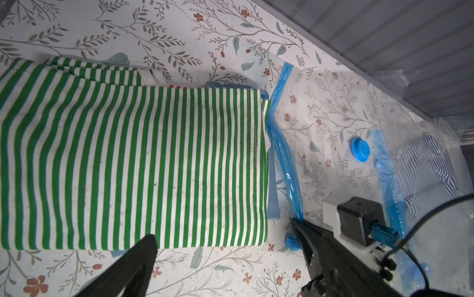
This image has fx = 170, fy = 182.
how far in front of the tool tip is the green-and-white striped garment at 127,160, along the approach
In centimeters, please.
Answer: 8.3
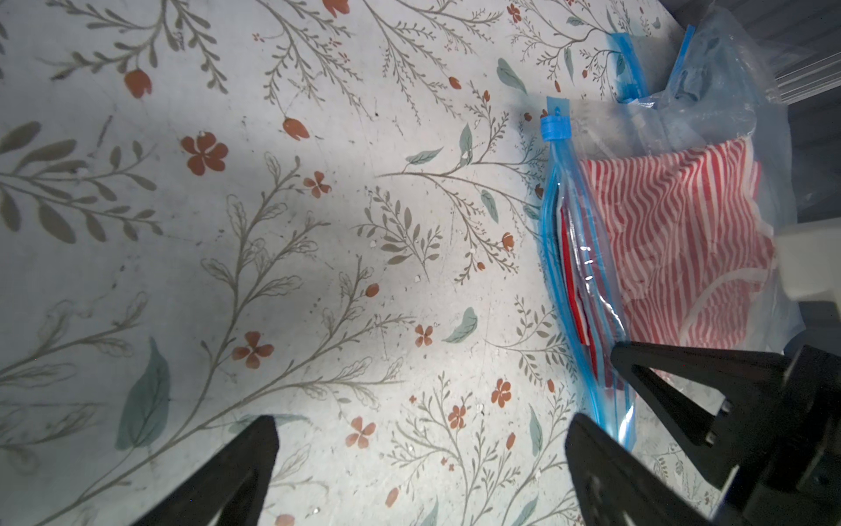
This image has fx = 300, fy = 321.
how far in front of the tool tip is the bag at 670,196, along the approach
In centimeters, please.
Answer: 19.0
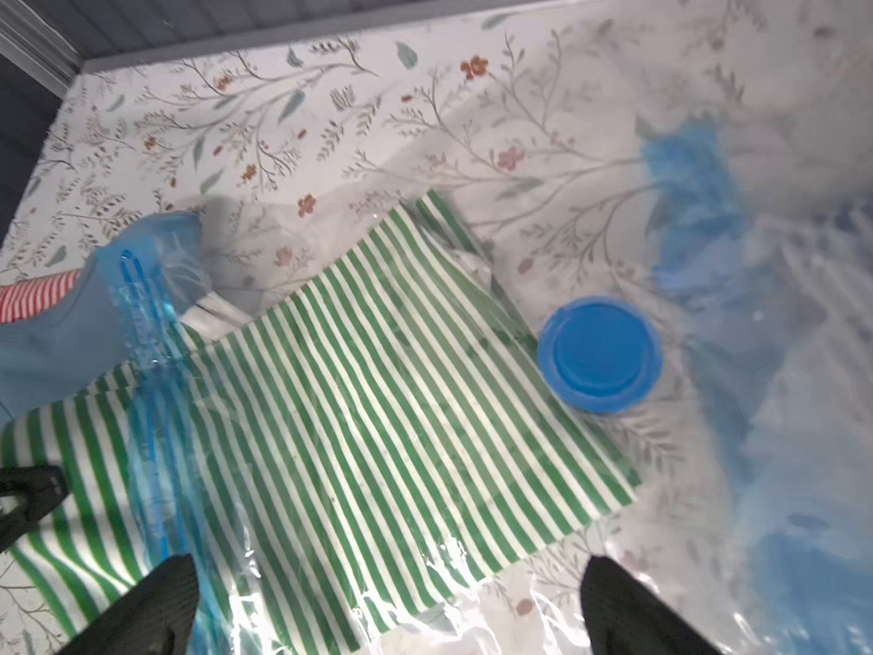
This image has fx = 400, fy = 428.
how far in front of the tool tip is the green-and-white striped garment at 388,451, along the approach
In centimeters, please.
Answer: 11.8
